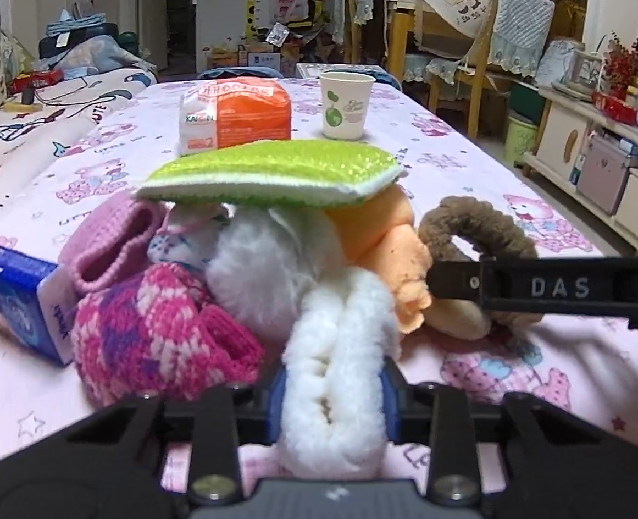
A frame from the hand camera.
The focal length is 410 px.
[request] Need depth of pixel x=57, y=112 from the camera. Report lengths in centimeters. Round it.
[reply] 98
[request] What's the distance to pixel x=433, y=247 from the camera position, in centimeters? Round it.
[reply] 19
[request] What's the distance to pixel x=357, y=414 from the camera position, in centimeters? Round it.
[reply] 11
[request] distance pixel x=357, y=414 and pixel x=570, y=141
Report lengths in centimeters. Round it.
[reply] 158
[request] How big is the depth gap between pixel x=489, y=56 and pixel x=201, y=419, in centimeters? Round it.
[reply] 144
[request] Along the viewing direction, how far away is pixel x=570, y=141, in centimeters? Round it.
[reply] 129
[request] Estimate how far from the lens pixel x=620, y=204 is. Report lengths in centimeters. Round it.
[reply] 106
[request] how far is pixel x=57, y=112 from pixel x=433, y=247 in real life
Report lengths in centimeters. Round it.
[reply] 122
